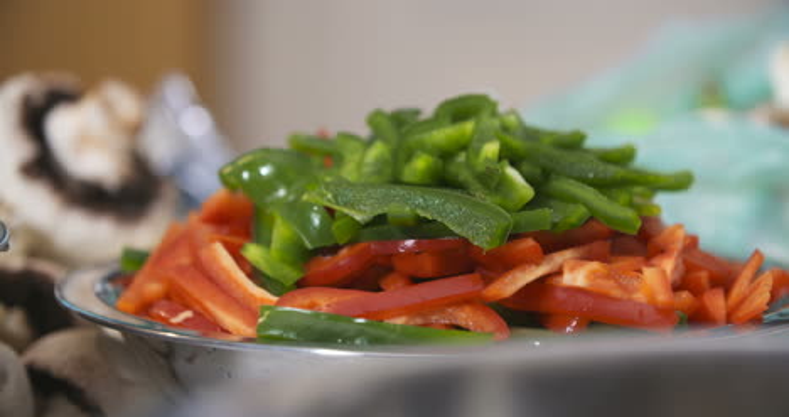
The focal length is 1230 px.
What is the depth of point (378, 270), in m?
0.364
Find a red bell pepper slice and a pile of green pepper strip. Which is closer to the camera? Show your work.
Red bell pepper slice: pixel (590, 306), depth ≈ 33.8 cm
Pile of green pepper strip: pixel (435, 183), depth ≈ 37.2 cm
Compare the depths: 33.8 < 37.2
Answer: red bell pepper slice
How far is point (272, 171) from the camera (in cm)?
39.9
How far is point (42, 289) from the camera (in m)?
0.429
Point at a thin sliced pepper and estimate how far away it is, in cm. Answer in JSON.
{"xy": [351, 330], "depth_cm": 32.2}
